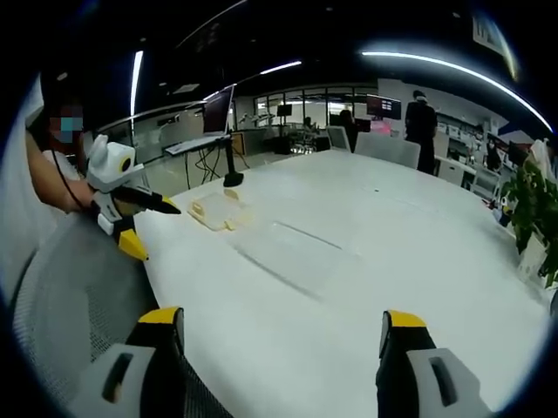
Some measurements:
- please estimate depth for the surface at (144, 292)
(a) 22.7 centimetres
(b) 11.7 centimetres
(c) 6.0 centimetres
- a
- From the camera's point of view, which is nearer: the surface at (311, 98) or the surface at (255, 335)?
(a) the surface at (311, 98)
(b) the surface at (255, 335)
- b
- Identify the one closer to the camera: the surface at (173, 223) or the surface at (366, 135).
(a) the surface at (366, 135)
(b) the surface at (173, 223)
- b
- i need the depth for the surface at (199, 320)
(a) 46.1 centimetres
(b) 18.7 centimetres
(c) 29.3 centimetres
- b
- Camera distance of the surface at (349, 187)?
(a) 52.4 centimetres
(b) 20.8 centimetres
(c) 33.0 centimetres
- a
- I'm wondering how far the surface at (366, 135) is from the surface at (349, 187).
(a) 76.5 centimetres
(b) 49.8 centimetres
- a
